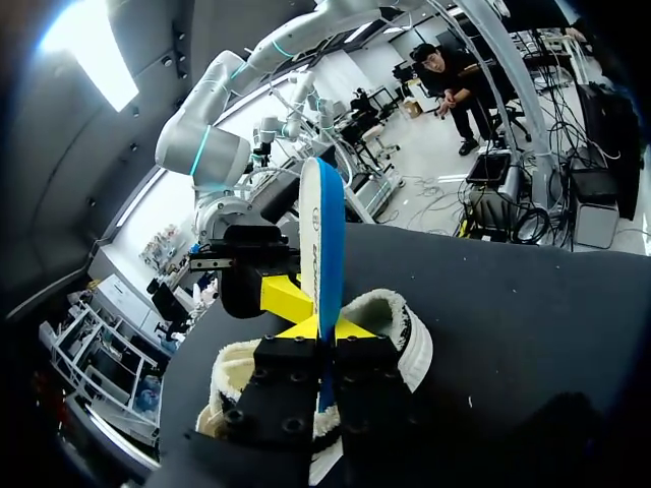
Operator: Please report the distance between the lens and the insole @ (x=322, y=233).
Robot: The distance from the camera to the insole @ (x=322, y=233) is 9.7 cm.
Operator: How far does the camera sit from the point at (x=424, y=183)?
Robot: The z-distance from the camera to the point at (x=424, y=183) is 172.0 cm.
Operator: How far off is the shoe @ (x=405, y=330) from whoever took this picture?
Robot: Relative to the camera, the shoe @ (x=405, y=330) sits at a depth of 10.6 cm.
Operator: What's the as-the-crow-flies distance from the shoe @ (x=405, y=330) to the insole @ (x=322, y=233)?
Robot: Measured in 3D, the distance from the shoe @ (x=405, y=330) to the insole @ (x=322, y=233) is 7.1 cm.
